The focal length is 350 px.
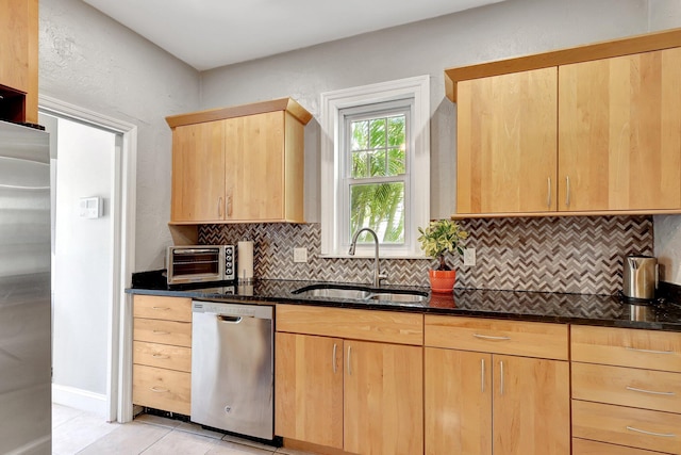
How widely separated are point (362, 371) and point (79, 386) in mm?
2318

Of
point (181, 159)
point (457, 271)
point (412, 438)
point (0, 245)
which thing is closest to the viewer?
point (0, 245)

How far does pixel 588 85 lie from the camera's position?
6.12 feet

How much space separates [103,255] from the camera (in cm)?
265

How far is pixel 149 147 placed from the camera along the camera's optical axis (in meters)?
2.78

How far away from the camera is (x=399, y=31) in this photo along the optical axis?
2.60 m

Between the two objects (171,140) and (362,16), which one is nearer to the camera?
(362,16)

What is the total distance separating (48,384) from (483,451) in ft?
6.42

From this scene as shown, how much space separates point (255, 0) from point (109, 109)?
1.26 m

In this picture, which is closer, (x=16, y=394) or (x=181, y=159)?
(x=16, y=394)

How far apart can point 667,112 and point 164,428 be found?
348 centimetres

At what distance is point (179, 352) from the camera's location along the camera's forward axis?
2.40 metres

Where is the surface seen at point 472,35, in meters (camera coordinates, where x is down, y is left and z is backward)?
(-1.31, -0.90, -2.41)

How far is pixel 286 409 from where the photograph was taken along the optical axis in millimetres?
2109

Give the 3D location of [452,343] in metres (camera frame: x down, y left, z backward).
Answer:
(0.58, -0.56, -1.78)

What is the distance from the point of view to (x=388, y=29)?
8.61 ft

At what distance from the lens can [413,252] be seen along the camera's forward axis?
8.45 ft

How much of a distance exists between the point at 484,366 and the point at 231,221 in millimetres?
1964

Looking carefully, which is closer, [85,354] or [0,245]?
[0,245]

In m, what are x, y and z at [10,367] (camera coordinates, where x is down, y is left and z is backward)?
(0.52, 1.22, -1.31)

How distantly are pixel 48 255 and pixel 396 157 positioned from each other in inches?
85.1

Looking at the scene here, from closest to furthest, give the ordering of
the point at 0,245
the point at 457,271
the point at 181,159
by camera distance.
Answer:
the point at 0,245, the point at 457,271, the point at 181,159

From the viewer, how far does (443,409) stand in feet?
5.90
